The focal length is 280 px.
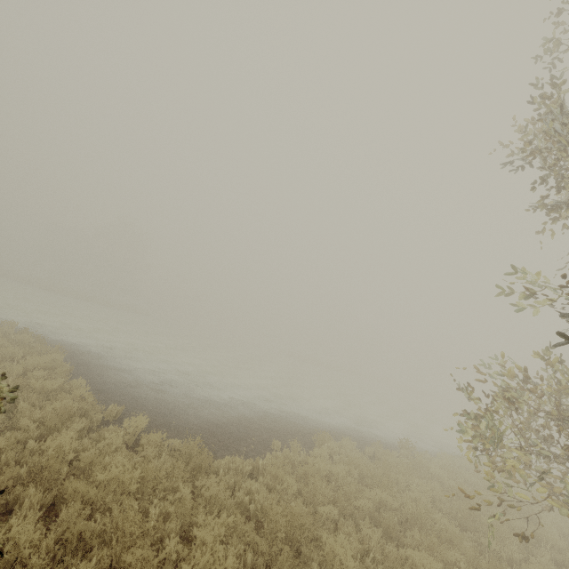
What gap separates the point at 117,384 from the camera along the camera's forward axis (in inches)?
444

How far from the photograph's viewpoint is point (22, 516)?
376 centimetres

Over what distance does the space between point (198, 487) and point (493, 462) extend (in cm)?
572

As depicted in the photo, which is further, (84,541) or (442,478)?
(442,478)

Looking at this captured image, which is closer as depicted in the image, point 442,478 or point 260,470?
point 260,470

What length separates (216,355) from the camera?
30.2 metres

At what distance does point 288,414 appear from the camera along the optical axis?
14.4 metres

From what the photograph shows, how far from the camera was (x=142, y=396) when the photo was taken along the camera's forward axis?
1083 cm

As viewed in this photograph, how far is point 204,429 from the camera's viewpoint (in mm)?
9406

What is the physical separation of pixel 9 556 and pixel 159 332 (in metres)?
34.0

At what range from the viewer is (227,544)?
183 inches

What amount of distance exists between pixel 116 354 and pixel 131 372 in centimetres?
362

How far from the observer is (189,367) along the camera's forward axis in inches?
754

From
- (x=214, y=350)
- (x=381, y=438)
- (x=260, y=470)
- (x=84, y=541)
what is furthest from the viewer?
(x=214, y=350)

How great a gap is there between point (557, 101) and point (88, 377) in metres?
15.3

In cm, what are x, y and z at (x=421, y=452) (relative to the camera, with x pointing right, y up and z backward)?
(656, -800, -1359)

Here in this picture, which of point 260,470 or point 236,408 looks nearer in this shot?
point 260,470

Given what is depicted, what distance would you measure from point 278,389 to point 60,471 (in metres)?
17.1

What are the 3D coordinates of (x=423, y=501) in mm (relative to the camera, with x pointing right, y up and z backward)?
(3874, -6053, -7922)

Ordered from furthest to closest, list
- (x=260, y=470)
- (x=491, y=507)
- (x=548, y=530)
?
(x=491, y=507), (x=548, y=530), (x=260, y=470)
